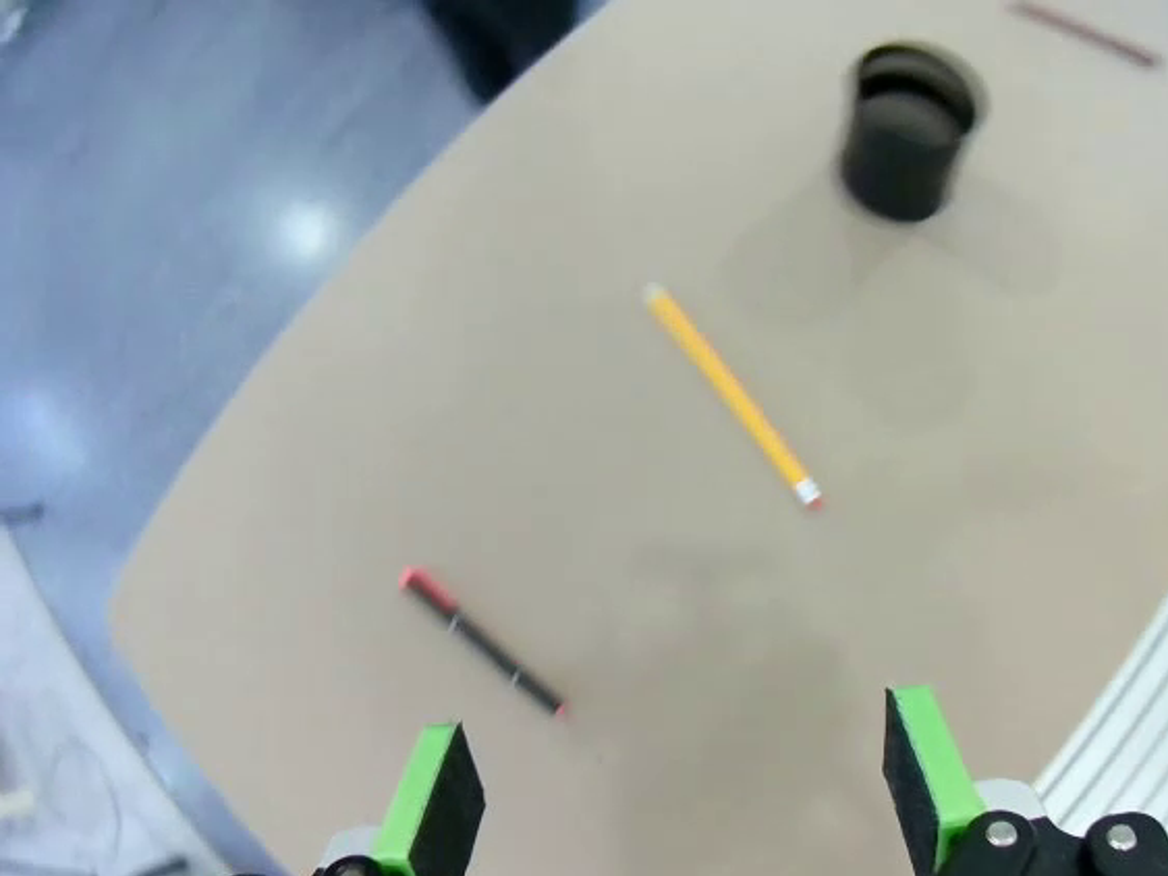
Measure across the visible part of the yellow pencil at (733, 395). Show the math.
True span ≈ 18.1 cm
Opposite edges: (648, 287), (820, 505)
Span in the image = √((820 − 648)² + (505 − 287)²) = 278 px
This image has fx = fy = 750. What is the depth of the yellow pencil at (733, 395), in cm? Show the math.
Depth = focal length × true span / span in the image = 750 × 18.1 / 278 = 48.8 cm
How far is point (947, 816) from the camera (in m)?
0.096
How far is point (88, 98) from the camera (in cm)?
186.1
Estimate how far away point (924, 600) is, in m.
0.443
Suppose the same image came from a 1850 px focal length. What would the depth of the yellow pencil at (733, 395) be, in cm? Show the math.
Depth = focal length × true span / span in the image = 1850 × 18.1 / 278 = 120.4 cm
